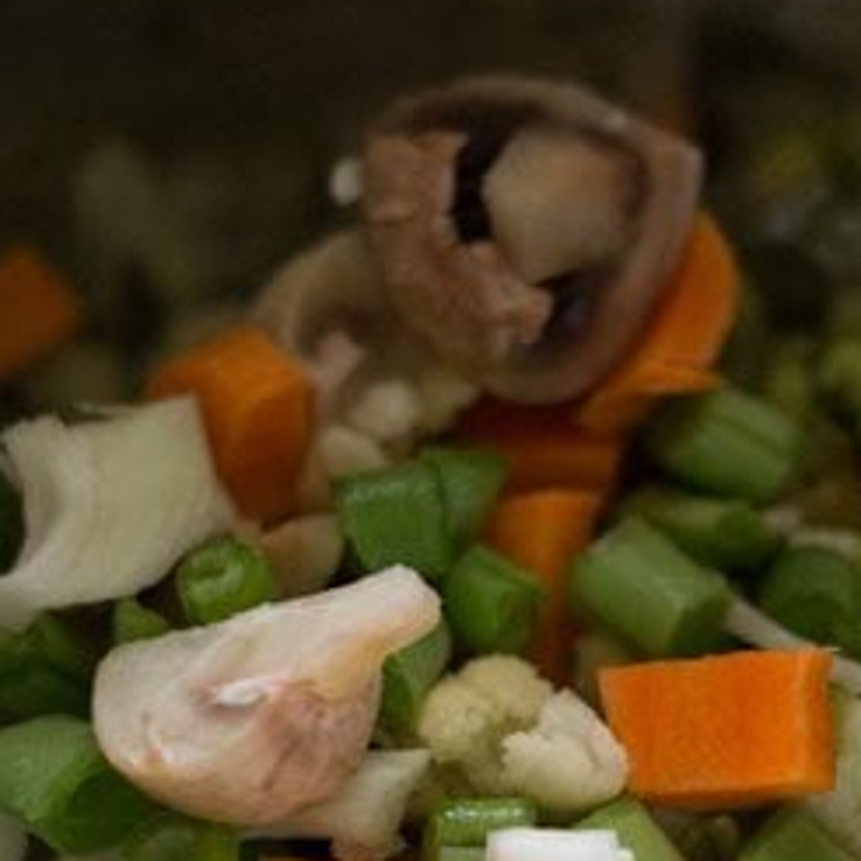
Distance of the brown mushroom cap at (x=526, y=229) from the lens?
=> Maybe 46.7 centimetres.
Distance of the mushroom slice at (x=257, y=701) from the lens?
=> Maybe 41.7 centimetres.
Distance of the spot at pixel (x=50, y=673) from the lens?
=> Maybe 44.4 centimetres.
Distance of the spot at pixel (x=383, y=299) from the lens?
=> Maybe 47.9 centimetres.
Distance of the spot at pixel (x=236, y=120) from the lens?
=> Maybe 48.9 centimetres.
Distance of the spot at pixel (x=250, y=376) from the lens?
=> Maybe 46.7 centimetres.
